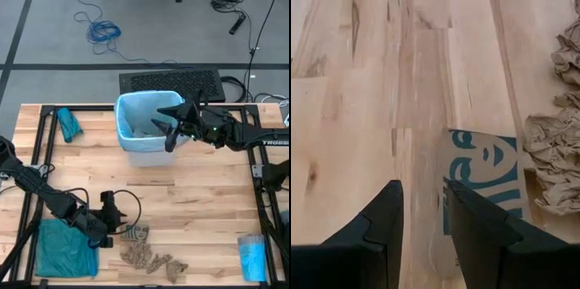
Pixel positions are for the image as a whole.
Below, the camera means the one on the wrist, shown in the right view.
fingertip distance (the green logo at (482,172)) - 8.7 cm
